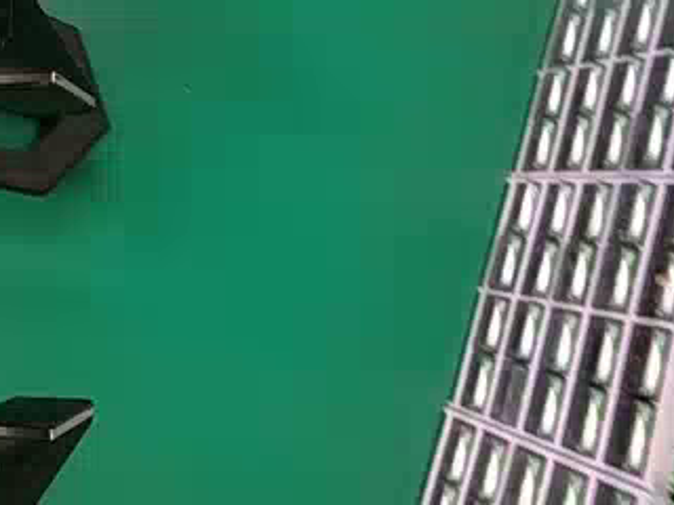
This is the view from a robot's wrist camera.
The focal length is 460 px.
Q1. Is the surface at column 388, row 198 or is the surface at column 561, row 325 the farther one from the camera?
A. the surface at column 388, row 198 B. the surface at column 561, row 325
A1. B

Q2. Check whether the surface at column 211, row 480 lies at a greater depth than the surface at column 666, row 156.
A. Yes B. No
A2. B

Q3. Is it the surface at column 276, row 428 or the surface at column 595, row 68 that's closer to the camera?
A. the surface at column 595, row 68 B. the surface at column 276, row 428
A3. B

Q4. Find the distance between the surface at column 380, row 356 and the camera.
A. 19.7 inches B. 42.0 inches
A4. A

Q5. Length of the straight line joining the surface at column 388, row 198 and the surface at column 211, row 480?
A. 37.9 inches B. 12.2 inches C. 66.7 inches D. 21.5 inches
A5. B

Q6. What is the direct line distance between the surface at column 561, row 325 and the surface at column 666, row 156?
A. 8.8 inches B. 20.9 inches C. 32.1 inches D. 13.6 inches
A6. A

